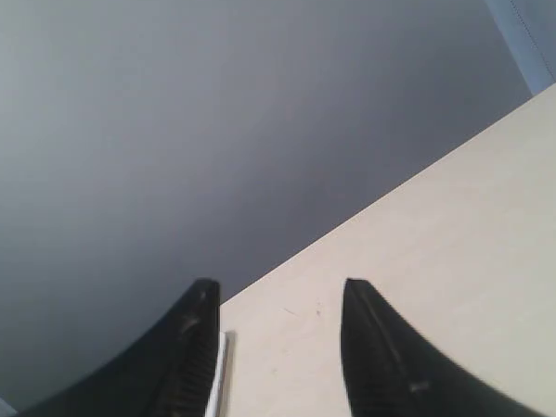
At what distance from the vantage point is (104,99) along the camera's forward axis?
2.891ft

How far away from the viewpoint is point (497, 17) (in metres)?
0.83

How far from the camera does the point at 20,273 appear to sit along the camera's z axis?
1.02m

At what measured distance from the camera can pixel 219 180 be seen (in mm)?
935

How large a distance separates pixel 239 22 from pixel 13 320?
0.82m

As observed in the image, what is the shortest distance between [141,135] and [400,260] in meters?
0.59

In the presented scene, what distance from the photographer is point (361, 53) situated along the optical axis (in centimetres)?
85.1

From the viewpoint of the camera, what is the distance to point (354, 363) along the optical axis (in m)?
0.10

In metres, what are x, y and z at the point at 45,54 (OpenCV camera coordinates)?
(-0.431, -0.288, 0.853)

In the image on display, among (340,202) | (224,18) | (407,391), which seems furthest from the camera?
(340,202)

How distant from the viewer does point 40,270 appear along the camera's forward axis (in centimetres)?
101.6

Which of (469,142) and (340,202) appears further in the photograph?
(340,202)

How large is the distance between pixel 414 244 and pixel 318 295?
13.6 centimetres

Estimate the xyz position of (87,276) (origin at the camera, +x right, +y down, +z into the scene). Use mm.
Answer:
(-415, 148, 1019)

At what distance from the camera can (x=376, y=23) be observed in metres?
0.83

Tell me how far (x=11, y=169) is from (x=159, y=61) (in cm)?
37.7

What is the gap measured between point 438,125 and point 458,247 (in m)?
0.47

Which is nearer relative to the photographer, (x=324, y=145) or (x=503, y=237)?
(x=503, y=237)

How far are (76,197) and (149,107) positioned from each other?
0.815 ft

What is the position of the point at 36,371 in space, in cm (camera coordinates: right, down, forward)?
(-57.0, 38.4, 111.7)

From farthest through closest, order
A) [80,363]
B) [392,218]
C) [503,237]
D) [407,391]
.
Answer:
[80,363], [392,218], [503,237], [407,391]

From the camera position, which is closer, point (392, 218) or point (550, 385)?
point (550, 385)

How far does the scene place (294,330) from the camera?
55.8 cm
